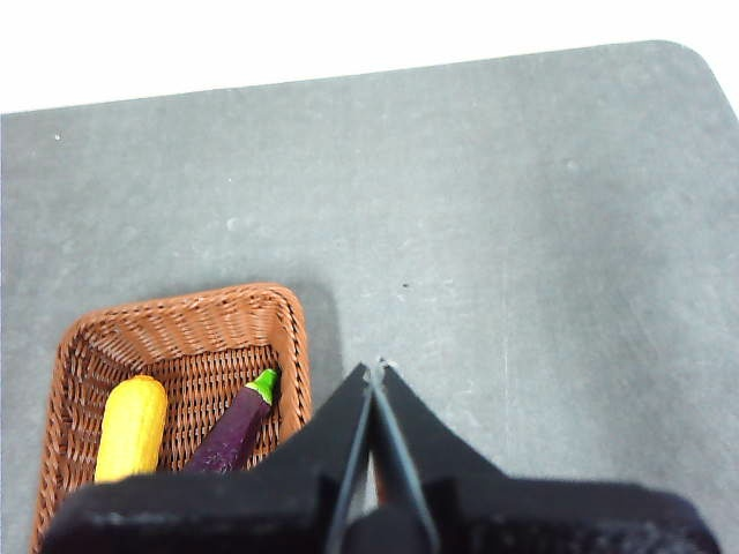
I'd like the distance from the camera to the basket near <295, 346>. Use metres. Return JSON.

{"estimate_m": 0.401}

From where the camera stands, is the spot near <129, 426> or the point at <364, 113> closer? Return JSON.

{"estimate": "spot near <129, 426>"}

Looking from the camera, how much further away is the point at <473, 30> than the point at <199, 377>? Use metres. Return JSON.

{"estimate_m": 0.120}

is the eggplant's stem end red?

no, it's bright green

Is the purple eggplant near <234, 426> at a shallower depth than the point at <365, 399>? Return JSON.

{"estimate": false}

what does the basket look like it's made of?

it looks like woven brown wicker, or plastic made to look like it.

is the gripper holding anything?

hard to tell, just a bit of orange shows between the fingers

